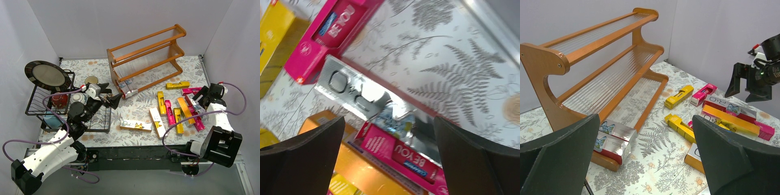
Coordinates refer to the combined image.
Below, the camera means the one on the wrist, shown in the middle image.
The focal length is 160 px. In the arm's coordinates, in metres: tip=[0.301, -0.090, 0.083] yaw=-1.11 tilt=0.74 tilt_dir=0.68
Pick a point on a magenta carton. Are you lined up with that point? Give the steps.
Magenta carton: pixel (410, 157)
Spot straight below the gripper: (394, 111)
Error right in the picture ≈ 0.018 m
Error up in the picture ≈ -0.061 m
Picture right, in the arm's axes = (cos(yaw), sin(yaw)) = (cos(-1.11), sin(-1.11)) = (0.445, -0.896)
Picture up, in the arm's axes = (-sin(yaw), cos(yaw)) = (0.896, 0.445)
Move = error right · picture right + error up · picture up = 0.018 · (0.445, -0.896) + (-0.061) · (0.896, 0.445) = (-0.047, -0.043) m
Goal = tip + move = (0.301, -0.090) + (-0.047, -0.043) = (0.254, -0.133) m
Length of the move = √((-0.047)² + (-0.043)²) = 0.064 m
Lined up (within 0.02 m)? 0.064 ≥ 0.02, so no
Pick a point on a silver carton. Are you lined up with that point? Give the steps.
Silver carton: pixel (369, 97)
Spot straight below the gripper: (394, 111)
Error right in the picture ≈ -0.029 m
Error up in the picture ≈ 0.016 m
Picture right, in the arm's axes = (cos(yaw), sin(yaw)) = (cos(-1.11), sin(-1.11)) = (0.445, -0.896)
Picture up, in the arm's axes = (-sin(yaw), cos(yaw)) = (0.896, 0.445)
Move = error right · picture right + error up · picture up = -0.029 · (0.445, -0.896) + 0.016 · (0.896, 0.445) = (0.001, 0.033) m
Goal = tip + move = (0.301, -0.090) + (0.001, 0.033) = (0.302, -0.057) m
Length of the move = √(0.001² + 0.033²) = 0.033 m
Lined up (within 0.02 m)? 0.033 ≥ 0.02, so no
